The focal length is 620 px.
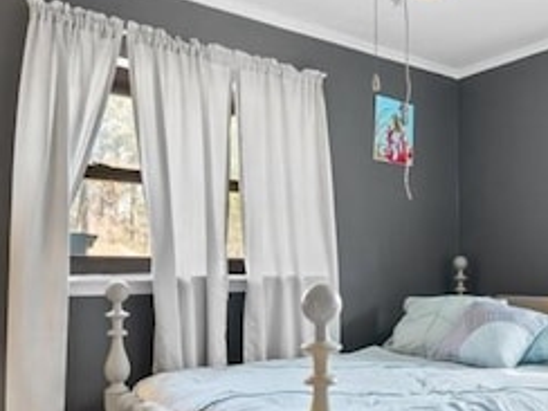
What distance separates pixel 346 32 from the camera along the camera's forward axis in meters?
3.36

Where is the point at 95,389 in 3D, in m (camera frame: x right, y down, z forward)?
(-0.69, 0.74, 2.56)

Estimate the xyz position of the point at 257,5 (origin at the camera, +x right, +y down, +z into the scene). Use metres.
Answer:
(-0.05, -0.91, 3.09)

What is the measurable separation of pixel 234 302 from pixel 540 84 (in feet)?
6.57

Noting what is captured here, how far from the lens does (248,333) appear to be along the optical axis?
9.20 feet

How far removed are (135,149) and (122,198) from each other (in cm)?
22

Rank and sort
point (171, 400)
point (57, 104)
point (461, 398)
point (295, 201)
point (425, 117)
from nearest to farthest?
point (461, 398), point (171, 400), point (57, 104), point (295, 201), point (425, 117)

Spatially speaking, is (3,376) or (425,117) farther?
(425,117)

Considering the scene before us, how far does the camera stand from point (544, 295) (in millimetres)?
3110

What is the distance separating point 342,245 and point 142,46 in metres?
1.32

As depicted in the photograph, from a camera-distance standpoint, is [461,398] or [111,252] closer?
[461,398]

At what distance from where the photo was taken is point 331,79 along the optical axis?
131 inches

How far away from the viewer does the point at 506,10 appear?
9.72 ft

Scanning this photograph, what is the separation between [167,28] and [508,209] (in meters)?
1.98

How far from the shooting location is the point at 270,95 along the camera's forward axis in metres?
3.02

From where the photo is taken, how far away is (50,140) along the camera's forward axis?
252cm

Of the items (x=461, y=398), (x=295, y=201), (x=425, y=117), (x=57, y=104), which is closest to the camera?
(x=461, y=398)

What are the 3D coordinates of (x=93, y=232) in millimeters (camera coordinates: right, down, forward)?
(-717, 128, 2724)

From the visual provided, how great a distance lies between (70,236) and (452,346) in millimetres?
1616

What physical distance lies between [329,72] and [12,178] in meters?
1.60

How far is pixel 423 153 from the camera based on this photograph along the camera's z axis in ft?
11.9

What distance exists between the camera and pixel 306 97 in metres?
3.12

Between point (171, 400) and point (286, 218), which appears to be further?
point (286, 218)
